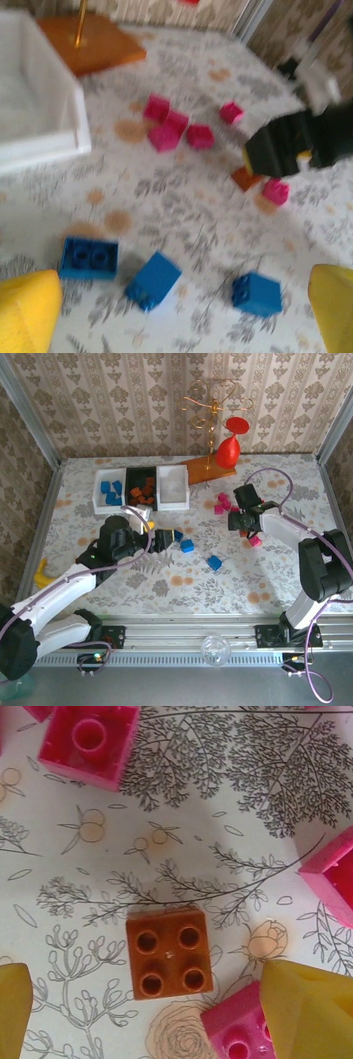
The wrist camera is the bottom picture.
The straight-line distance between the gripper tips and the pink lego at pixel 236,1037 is 0.063 m.
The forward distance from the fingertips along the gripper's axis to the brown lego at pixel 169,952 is 0.033 m.
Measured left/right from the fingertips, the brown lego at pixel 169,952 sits 0.009 m right.
